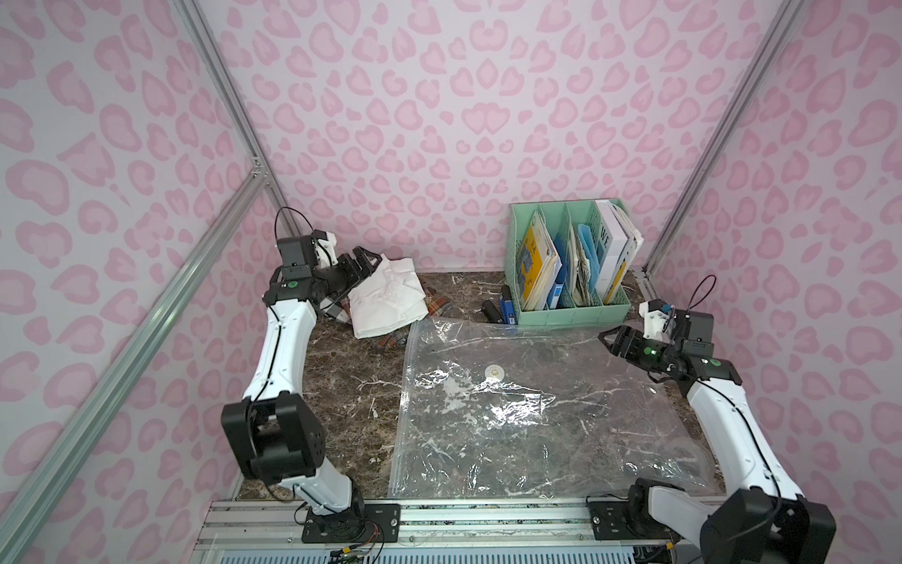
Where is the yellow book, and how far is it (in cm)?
(539, 262), 96.6 cm
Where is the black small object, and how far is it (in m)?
(489, 311), 1.095 m
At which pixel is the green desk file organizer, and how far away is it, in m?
(562, 259), 0.903 m
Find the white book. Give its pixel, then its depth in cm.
(619, 241), 94.6 cm
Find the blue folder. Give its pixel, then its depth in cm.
(562, 246), 105.7 cm
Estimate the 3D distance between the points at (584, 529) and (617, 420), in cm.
27.0
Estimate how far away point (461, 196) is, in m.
1.057
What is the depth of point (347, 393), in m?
0.948
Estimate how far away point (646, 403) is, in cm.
92.1
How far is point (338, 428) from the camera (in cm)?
88.7
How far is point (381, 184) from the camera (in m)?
1.026
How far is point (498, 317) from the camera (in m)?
1.063
